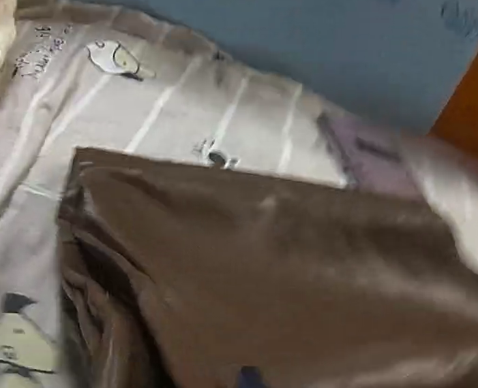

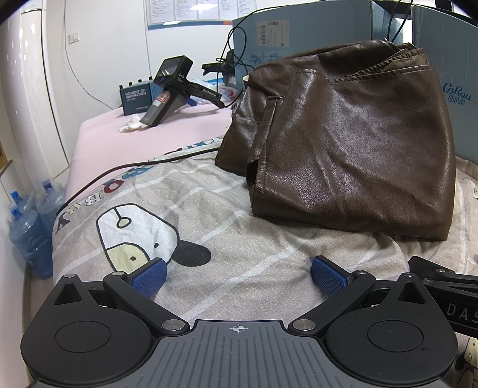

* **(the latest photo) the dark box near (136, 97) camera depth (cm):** 57
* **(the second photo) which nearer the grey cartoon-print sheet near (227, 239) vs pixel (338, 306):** pixel (338, 306)
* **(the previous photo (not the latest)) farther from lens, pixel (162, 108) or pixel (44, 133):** pixel (162, 108)
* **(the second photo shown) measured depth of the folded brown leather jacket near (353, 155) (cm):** 15
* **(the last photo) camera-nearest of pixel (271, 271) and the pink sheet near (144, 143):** pixel (271, 271)
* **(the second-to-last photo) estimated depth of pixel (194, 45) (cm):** 42
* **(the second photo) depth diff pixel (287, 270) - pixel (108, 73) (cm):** -111
